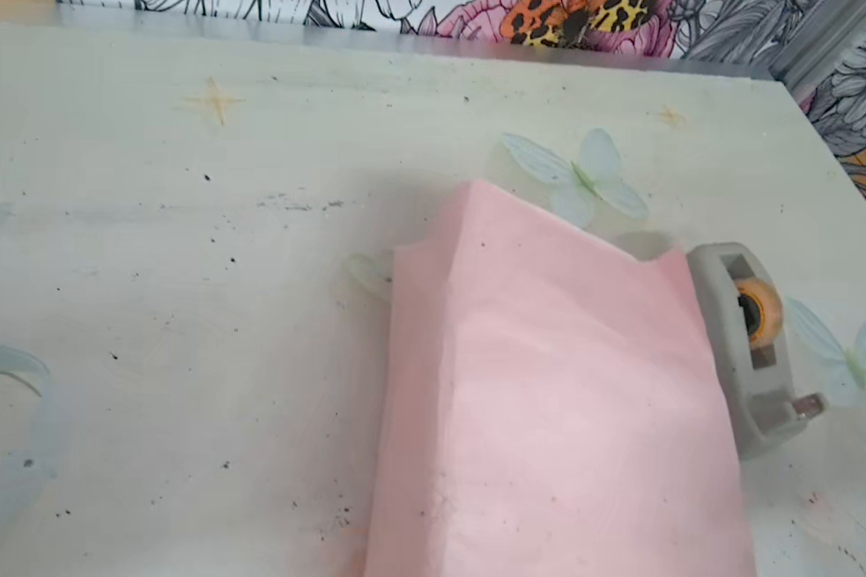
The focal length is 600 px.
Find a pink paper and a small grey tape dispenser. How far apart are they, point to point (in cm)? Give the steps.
Pink paper: pixel (555, 510), depth ≈ 21.1 cm
Small grey tape dispenser: pixel (731, 283), depth ≈ 35.4 cm
Difference in the image plane ≈ 16.1 cm
Depth difference = 35.4 - 21.1 = 14.3 cm
Distance = sqrt(difference in the image plane^2 + depth difference^2) = sqrt(16.1^2 + 14.3^2) = 21.5 cm
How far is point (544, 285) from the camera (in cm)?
25.6
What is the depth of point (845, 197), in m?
0.56
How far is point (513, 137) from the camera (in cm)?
42.9
